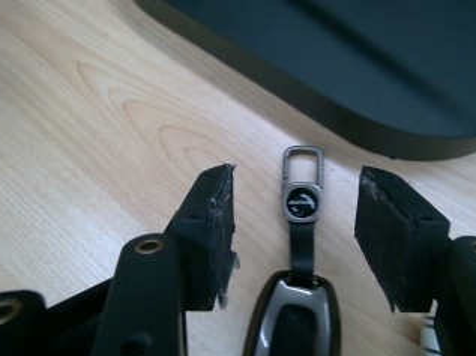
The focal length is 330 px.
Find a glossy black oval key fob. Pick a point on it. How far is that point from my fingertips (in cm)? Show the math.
Where the fingertips would meet: at (295, 199), depth ≈ 11.2 cm
Glossy black oval key fob: at (295, 323), depth ≈ 13.7 cm
Ahead = object depth - fingertip depth = 13.7 - 11.2 = 2.5 cm
Right of the fingertips ≈ 0.2 cm
Down from the fingertips ≈ 5.4 cm
Total distance = √(ahead² + right² + down²) = √(2.5² + 0.2² + 5.4²) = 6.0 cm
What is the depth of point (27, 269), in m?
0.167
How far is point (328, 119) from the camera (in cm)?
17.1
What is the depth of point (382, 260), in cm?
8.8
